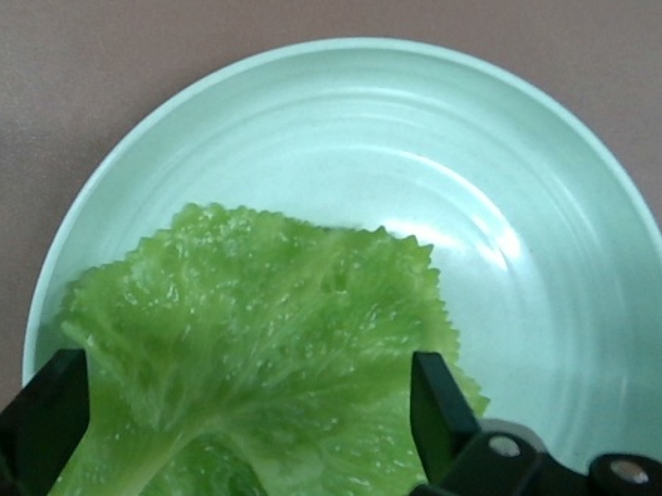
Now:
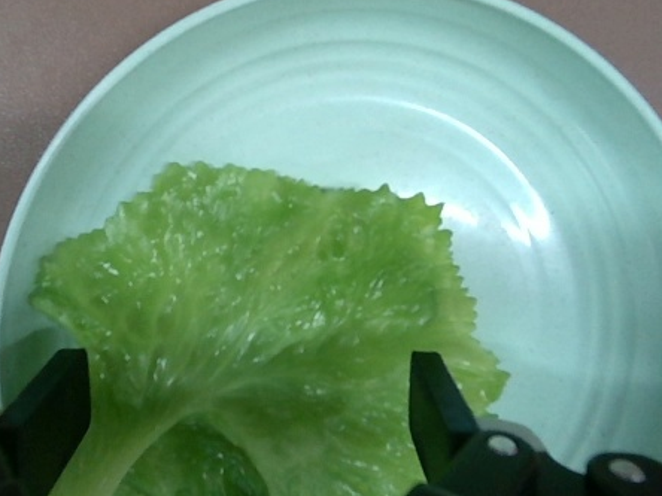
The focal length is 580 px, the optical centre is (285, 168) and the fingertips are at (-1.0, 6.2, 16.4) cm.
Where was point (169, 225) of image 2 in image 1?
[185, 260]
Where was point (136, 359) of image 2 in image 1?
[154, 382]
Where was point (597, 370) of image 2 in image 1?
[571, 390]
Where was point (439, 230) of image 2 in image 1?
[428, 268]
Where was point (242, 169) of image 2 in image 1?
[252, 210]
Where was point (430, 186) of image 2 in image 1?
[421, 225]
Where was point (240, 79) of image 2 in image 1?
[252, 128]
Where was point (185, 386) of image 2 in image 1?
[199, 408]
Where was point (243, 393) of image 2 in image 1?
[251, 415]
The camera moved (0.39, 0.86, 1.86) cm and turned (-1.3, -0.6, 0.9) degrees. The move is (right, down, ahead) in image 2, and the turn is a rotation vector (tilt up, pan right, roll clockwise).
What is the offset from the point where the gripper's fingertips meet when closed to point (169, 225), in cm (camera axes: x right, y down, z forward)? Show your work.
Match in image 1: (185, 260)
Lens distortion: small
With the camera's turn undone = (185, 260) rotated by (1.3, 0.6, -0.9) degrees = (193, 248)
Parallax in x = 193 - 169 = 24 px
Pixels from centre = 193 - 285 = -92 px
Depth = (focal length * move right - pixels from centre * move ahead) / parallax = (580 * 0.39 - (-92) * 1.86) / 24 = (226.2 - (-171.12)) / 24 = 397.32 / 24 = 16.6 cm
Right of the camera = (x - centre x) * depth / focal length = (169 - 285) * 16.6 / 580 = -3.3 cm
Down from the camera = (y - centre y) * depth / focal length = (225 - 168) * 16.6 / 580 = 1.6 cm
From the fingertips = (right, down, depth) - fingertips = (-3.3, 1.6, 16.6) - (-1.0, 6.2, 16.4) = (-2.3, -4.6, 0.2) cm
Would the fingertips close on that exact spot? no
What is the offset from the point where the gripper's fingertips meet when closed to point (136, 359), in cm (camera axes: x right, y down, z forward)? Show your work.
Match in image 1: (154, 382)
Lens distortion: small
With the camera's turn undone = (154, 382) rotated by (1.3, 0.6, -0.9) degrees = (165, 369)
Parallax in x = 165 - 136 = 29 px
Pixels from centre = 165 - 285 = -120 px
Depth = (focal length * move right - pixels from centre * move ahead) / parallax = (580 * 0.39 - (-120) * 1.86) / 29 = (226.2 - (-223.2)) / 29 = 449.4 / 29 = 15.5 cm
Right of the camera = (x - centre x) * depth / focal length = (136 - 285) * 15.5 / 580 = -4.0 cm
Down from the camera = (y - centre y) * depth / focal length = (359 - 168) * 15.5 / 580 = 5.1 cm
From the fingertips = (right, down, depth) - fingertips = (-4.0, 5.1, 15.5) - (-1.0, 6.2, 16.4) = (-3.0, -1.1, -0.9) cm
Would the fingertips close on that exact spot? maybe
